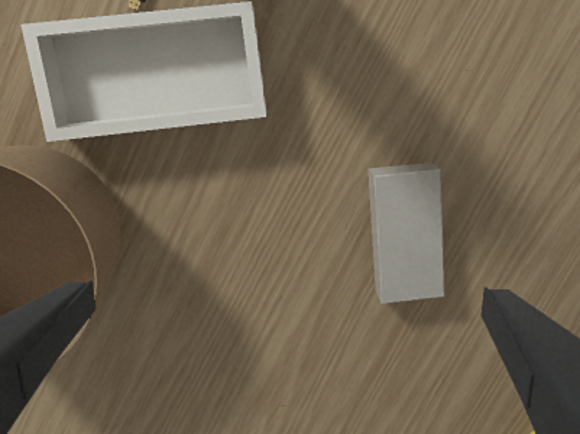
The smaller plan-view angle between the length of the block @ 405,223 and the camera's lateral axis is 85 degrees.
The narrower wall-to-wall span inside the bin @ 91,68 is 6.4cm.
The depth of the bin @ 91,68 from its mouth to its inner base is 2.6cm.
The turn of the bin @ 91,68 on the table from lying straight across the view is 7 degrees.
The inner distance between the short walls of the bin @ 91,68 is 14.0cm.
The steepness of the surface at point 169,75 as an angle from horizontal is 0 degrees.
